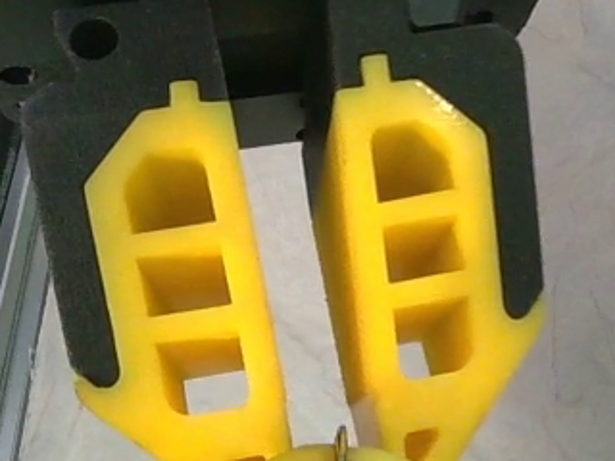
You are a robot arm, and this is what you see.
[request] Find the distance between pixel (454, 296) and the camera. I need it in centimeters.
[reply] 10.0
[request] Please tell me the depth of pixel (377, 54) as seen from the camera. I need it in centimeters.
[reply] 9.8
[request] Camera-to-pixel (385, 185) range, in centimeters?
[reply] 10.8
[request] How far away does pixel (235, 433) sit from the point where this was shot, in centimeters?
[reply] 9.7
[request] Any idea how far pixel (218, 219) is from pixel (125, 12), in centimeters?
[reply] 3.0
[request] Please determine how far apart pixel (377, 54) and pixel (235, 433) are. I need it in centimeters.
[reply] 5.2
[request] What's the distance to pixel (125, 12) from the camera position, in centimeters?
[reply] 9.9
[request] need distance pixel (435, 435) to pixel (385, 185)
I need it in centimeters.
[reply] 3.5
